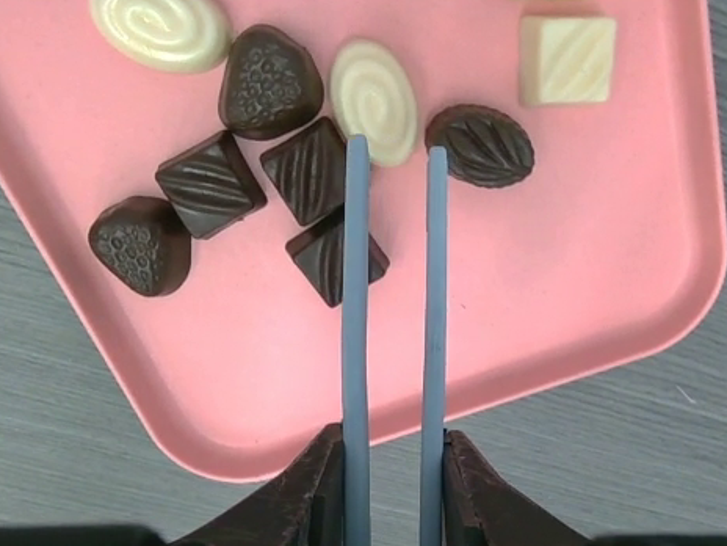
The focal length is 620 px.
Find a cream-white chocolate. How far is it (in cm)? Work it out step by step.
Position in the image: (171, 29)
Endpoints: (99, 31), (231, 31)
Span in the image = 231 - 99 = 132 px
Physical span ≈ 3.6 cm
Distance from the camera = focal length · physical span / span in the image = 620 · 3.6 / 132 = 16.9 cm
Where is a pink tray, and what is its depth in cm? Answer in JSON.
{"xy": [588, 264], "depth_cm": 22.4}
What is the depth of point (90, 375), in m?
0.228
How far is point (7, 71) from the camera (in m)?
0.181
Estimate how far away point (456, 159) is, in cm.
19.0
